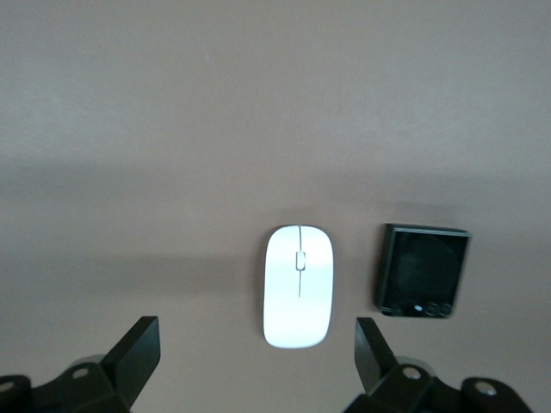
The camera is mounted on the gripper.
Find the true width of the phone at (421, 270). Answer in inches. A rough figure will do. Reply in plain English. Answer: The phone at (421, 270) is roughly 3 inches across.
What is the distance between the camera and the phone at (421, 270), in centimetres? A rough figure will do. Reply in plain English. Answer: The phone at (421, 270) has a depth from the camera of 29 centimetres.
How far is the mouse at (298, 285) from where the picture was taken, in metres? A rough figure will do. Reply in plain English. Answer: From the viewpoint of this photo, the mouse at (298, 285) is 0.27 metres away.
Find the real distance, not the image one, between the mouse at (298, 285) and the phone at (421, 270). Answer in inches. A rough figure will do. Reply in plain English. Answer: The actual distance between the mouse at (298, 285) and the phone at (421, 270) is close to 4 inches.
